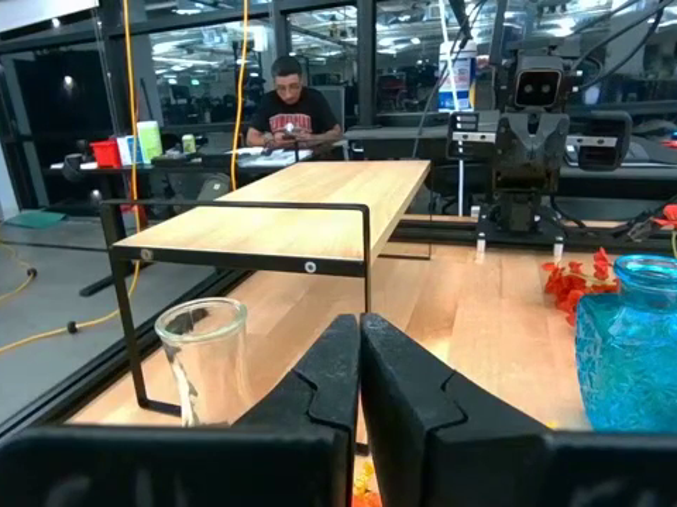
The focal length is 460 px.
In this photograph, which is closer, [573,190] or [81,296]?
[573,190]

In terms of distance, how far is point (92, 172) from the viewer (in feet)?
7.580

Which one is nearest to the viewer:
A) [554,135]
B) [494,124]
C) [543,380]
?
[543,380]

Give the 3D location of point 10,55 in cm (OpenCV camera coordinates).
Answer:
(-276.5, -167.5, 361.8)

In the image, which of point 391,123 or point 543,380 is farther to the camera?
point 391,123

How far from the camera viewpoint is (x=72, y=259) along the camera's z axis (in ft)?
10.720

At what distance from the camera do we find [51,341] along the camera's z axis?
83.52 inches

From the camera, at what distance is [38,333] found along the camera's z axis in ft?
7.210

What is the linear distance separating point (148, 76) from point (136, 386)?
12.306 feet

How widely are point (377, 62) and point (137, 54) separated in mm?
3094

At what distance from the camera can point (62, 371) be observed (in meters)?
1.884

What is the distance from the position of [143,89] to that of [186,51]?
48.0cm

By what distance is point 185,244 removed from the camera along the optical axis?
32.7 cm

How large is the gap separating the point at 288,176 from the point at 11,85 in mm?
4380

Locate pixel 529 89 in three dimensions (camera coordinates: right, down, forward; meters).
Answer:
(0.217, -0.188, 0.540)

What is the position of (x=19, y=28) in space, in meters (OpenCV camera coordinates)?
(-2.600, -1.835, 3.498)

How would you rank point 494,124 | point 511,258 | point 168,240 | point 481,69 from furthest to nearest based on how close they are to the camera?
point 481,69
point 511,258
point 494,124
point 168,240

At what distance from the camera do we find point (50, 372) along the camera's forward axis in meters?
1.872

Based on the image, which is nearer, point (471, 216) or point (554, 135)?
point (554, 135)

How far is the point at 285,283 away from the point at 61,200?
447.3 centimetres

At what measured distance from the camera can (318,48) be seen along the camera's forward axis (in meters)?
3.218

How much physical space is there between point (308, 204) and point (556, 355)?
0.993 ft

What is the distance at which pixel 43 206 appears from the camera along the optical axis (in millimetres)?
4211
